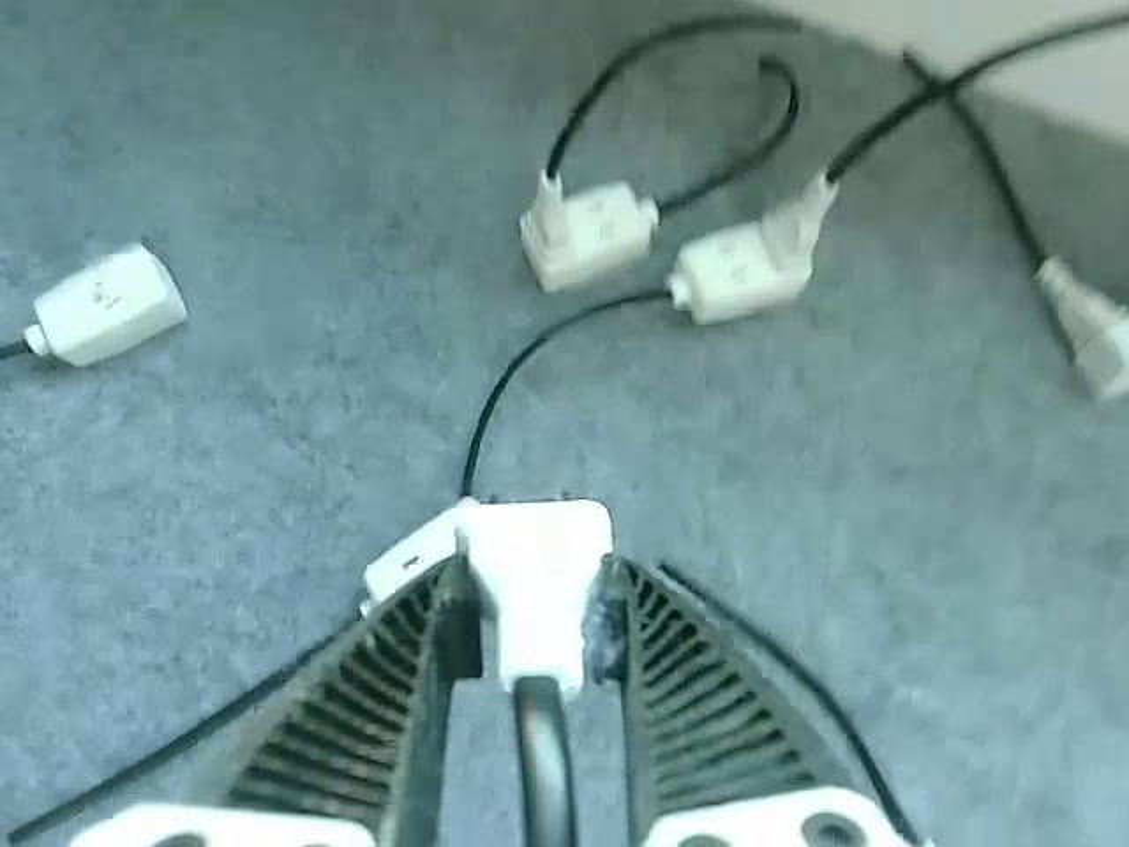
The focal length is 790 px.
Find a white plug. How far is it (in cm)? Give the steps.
Location: (119, 300)
Opposite edges: (29, 347), (169, 276)
Apparent span = √((169 - 29)² + (347 - 276)²) = 157 px
Real span ≈ 6.3 cm
Distance = focal length · real span / apparent span = 790 · 6.3 / 157 = 31.7 cm
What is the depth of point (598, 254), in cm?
32.0
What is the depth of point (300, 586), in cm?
30.0
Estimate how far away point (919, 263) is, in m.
0.342
